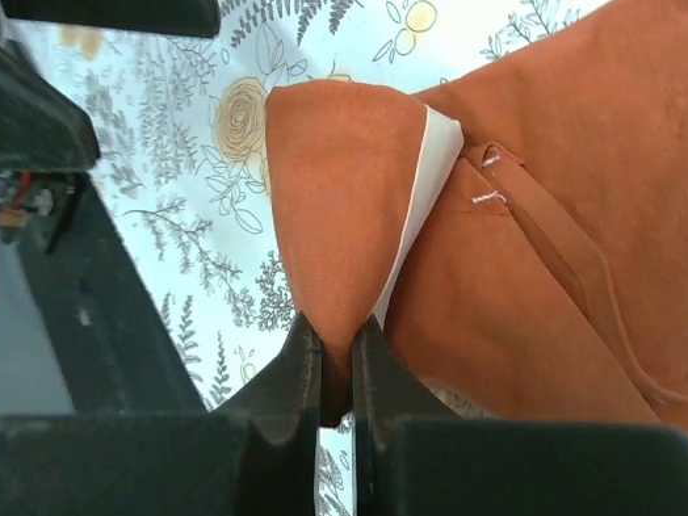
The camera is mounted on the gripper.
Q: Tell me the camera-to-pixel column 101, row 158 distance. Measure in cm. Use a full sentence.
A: The camera sees pixel column 101, row 158 at a depth of 32.7 centimetres.
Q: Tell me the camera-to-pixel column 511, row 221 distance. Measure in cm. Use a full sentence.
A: The camera sees pixel column 511, row 221 at a depth of 14.3 centimetres.
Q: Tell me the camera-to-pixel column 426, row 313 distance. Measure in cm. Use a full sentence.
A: The camera sees pixel column 426, row 313 at a depth of 15.6 centimetres.
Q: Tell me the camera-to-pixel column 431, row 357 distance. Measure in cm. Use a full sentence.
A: The camera sees pixel column 431, row 357 at a depth of 15.5 centimetres.
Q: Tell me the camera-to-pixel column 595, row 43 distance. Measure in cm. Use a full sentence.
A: The camera sees pixel column 595, row 43 at a depth of 13.4 centimetres.
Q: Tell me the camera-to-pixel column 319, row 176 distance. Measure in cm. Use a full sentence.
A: The camera sees pixel column 319, row 176 at a depth of 12.9 centimetres.
